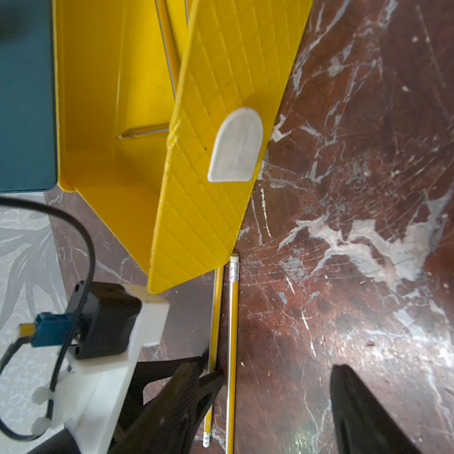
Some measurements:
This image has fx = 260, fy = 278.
gripper advance to level with the yellow pencil at column 212, row 358 (cm) = 9.9
the yellow pencil at column 212, row 358 L-R distance from jaws (cm; count right as positive) = -4.8
